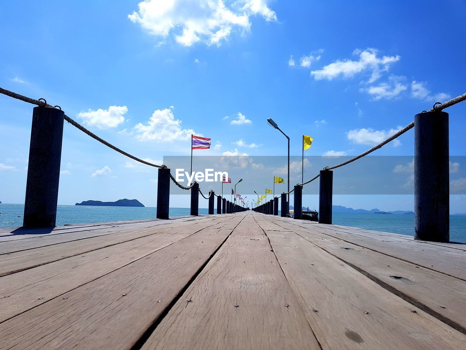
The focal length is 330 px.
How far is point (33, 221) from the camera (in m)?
2.827
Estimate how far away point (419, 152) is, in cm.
271.2
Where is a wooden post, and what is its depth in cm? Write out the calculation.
Pixel: (431, 176)
Edges: (431, 112), (432, 241)
Span in the image = sqrt((432 - 431)**2 + (241 - 112)**2) = 129 px
Real span ~ 105.7 cm
Depth = focal length * real span / span in the image = 330 * 105.7 / 129 = 270.4 cm
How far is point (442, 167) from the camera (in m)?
2.662
